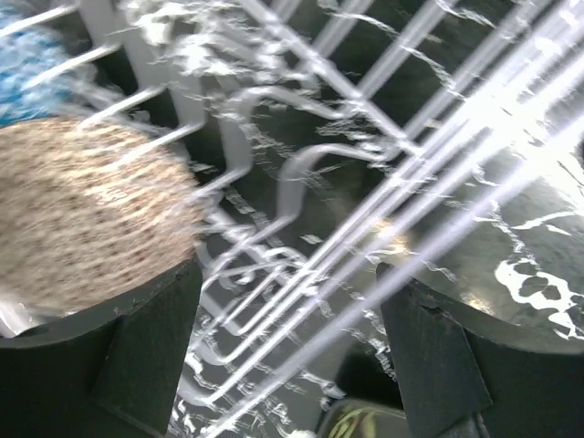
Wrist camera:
Q1. Please identify which of the spot at (x=278, y=280) and the spot at (x=505, y=272) is nearest the camera.
A1. The spot at (x=505, y=272)

Q2. Is the spot at (x=488, y=136) more remote from the camera than the spot at (x=328, y=300)? (Y/N)
A2. N

Q3. How far from the spot at (x=278, y=280) is the spot at (x=84, y=173)? Measure in mm.
A3. 146 millimetres

Q4. Estimate the camera's range to the spot at (x=261, y=131). Measure in mm.
A4. 230 millimetres

Q5. Let me know the depth of the spot at (x=84, y=173). Measure in mm.
A5. 220 millimetres

